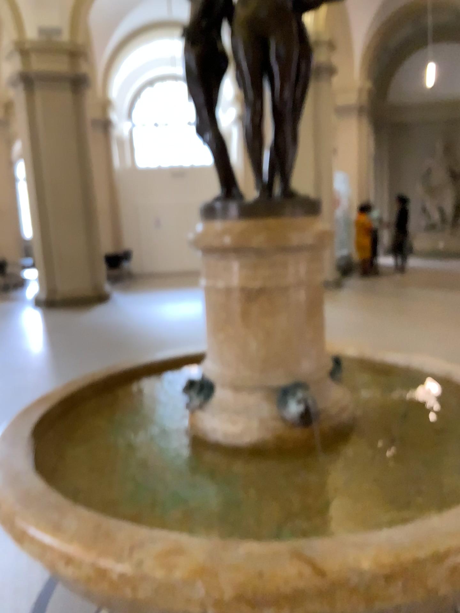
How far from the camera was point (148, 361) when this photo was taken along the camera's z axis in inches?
108

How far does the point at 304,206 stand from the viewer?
175cm

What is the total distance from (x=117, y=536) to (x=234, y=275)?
0.87 metres

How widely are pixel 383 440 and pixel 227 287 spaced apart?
761mm

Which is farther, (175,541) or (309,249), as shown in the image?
(309,249)

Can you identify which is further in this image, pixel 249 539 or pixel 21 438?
pixel 21 438

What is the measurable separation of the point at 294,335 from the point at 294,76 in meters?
0.89

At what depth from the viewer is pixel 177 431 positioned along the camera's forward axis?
2.04 m

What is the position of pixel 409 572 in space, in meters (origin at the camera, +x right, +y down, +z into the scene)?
(0.37, 0.56, 1.08)

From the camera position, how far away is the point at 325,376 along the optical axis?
199 centimetres

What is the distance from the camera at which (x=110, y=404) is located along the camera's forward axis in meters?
2.33

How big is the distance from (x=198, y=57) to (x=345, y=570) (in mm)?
1567

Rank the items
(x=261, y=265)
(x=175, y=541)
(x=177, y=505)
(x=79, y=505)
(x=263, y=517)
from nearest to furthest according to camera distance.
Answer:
(x=175, y=541)
(x=79, y=505)
(x=263, y=517)
(x=177, y=505)
(x=261, y=265)

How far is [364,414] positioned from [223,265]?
0.79 metres

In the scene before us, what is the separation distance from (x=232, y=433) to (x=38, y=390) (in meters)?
1.33

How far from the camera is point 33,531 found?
128 centimetres

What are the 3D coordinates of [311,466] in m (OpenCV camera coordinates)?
(0.27, 0.54, 1.73)

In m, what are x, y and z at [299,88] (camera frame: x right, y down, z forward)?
(0.25, -0.78, 1.88)

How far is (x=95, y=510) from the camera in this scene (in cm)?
140

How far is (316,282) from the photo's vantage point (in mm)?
1811

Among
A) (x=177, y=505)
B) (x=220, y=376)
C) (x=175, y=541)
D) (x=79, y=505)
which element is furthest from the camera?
(x=220, y=376)

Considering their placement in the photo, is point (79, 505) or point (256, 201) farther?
point (256, 201)

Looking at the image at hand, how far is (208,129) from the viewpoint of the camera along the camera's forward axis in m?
1.86
